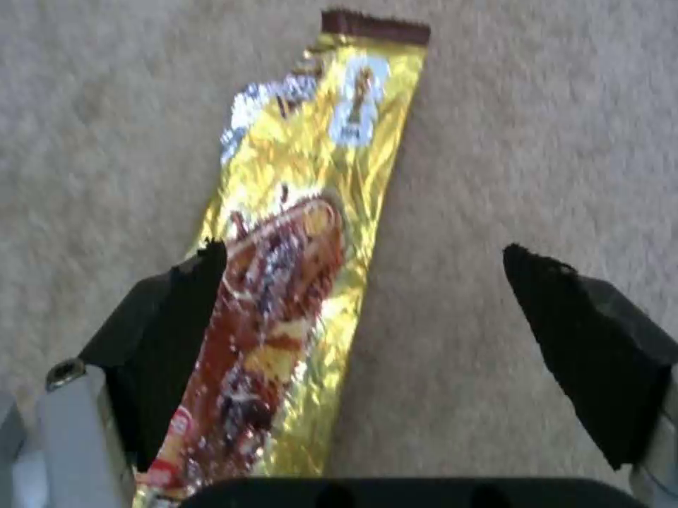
Question: What is the depth value of the spot at (193, 160) in mm? A rough figure will do.
Answer: 149 mm

Question: Estimate how far the spot at (23, 274) lies from the spot at (161, 37) in the physical scene. I need it in mm. A rough figure will do.
Answer: 97 mm

Question: How far does the spot at (405, 413) sit from the spot at (545, 54) in mm? A rough figure will do.
Answer: 153 mm

Question: What's the camera's distance to the spot at (275, 338) in mm? A rough figure will do.
Answer: 126 mm

Question: Estimate the distance from the camera to the spot at (23, 274). I need it in mm. A rough figure will do.
Answer: 134 mm

Question: Depth of the spot at (545, 54) from the viewer in mm? A rough figure will do.
Answer: 175 mm

